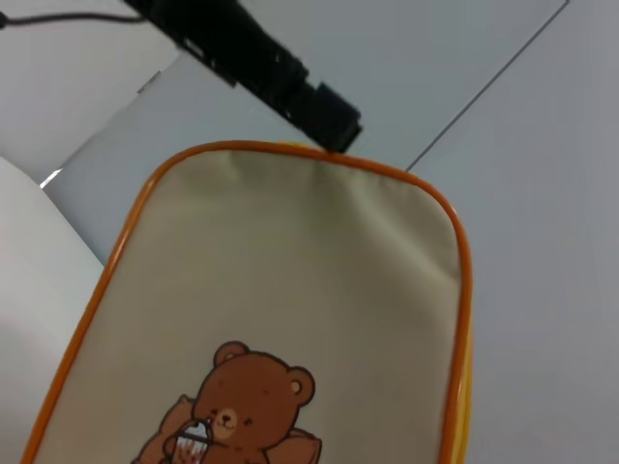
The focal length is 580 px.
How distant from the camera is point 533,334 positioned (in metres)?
0.490

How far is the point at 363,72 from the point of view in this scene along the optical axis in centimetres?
68.2

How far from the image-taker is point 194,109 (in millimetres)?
757

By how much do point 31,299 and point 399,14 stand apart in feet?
1.659

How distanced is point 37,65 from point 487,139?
0.532 metres

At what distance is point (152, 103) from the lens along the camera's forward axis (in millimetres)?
793

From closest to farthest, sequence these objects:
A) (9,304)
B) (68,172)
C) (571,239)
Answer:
(9,304) < (571,239) < (68,172)

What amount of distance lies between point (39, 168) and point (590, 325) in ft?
2.242

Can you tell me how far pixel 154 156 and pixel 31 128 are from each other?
158 mm

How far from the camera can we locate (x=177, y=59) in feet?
2.678

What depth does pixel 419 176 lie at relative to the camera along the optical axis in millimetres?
596

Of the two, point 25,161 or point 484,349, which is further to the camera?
point 25,161

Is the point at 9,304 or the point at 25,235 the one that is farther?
the point at 25,235

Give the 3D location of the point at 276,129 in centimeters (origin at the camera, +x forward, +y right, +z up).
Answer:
(69.2, -4.7, 12.4)

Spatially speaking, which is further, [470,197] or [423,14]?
[423,14]

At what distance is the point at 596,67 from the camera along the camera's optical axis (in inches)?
22.65

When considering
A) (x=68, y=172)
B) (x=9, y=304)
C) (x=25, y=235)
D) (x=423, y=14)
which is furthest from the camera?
(x=68, y=172)

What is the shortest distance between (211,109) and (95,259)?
0.233 m

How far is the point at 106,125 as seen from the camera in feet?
2.658

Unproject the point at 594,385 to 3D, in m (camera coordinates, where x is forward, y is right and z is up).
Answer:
(0.459, 0.216, -0.118)

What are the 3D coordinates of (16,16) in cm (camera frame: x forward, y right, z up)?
(66.5, -33.7, 24.4)

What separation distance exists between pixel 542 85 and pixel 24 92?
594 mm

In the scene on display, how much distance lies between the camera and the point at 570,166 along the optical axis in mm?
543
